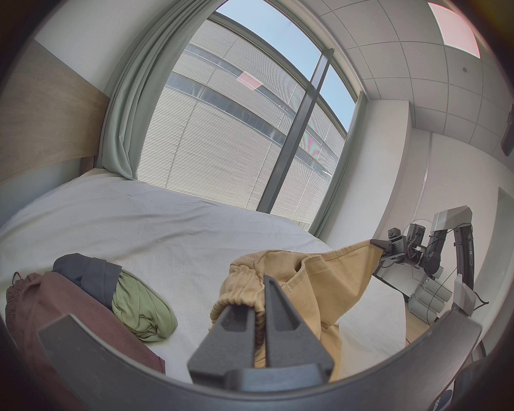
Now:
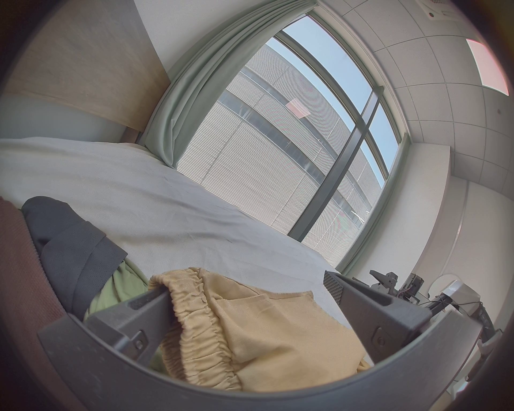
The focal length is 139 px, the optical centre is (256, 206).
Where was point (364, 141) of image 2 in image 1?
[316, 105]
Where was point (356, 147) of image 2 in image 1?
[309, 111]
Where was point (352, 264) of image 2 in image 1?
[324, 222]
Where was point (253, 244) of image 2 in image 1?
[215, 230]
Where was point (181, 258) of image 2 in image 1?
[155, 258]
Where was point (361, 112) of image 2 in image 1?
[309, 79]
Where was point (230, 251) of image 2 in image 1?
[192, 242]
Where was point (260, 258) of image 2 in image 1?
[220, 241]
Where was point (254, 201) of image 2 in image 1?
[217, 187]
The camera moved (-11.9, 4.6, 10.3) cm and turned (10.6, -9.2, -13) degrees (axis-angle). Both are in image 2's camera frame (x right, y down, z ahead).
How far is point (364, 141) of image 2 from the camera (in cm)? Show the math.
Same point in image 1: (316, 105)
Lens distortion: too large to triangulate
Depth ~ 144.7 cm
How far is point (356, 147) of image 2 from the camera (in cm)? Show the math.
Same point in image 1: (309, 111)
Lens distortion: too large to triangulate
Depth ~ 127.7 cm
